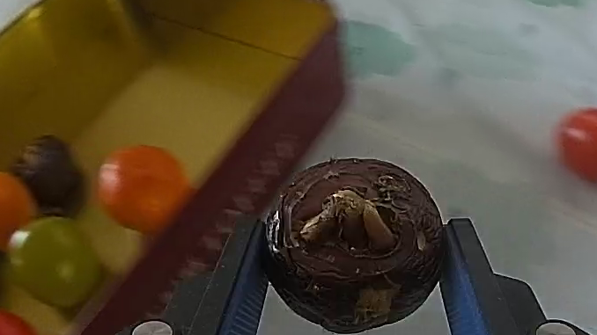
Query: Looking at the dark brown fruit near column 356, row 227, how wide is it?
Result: 0.036 meters
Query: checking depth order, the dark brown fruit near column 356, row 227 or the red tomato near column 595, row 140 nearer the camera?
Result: the dark brown fruit
